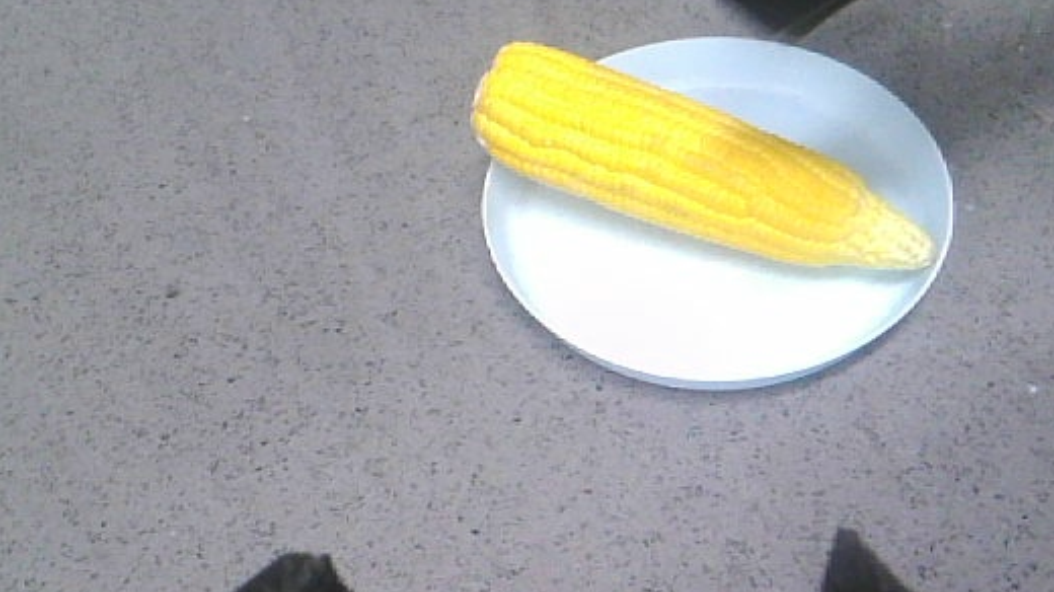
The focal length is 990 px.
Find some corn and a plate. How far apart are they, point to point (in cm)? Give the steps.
Corn: at (635, 146), depth: about 36.5 cm
Plate: at (671, 309), depth: about 38.0 cm
Difference across the image: about 6.0 cm
Depth difference = 38.0 - 36.5 = 1.5 cm
Distance = sqrt(difference across the image^2 + depth difference^2) = sqrt(6.0^2 + 1.5^2) = 6.2 cm
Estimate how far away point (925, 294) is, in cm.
38.2
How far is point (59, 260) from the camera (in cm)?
42.2
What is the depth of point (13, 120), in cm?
47.5
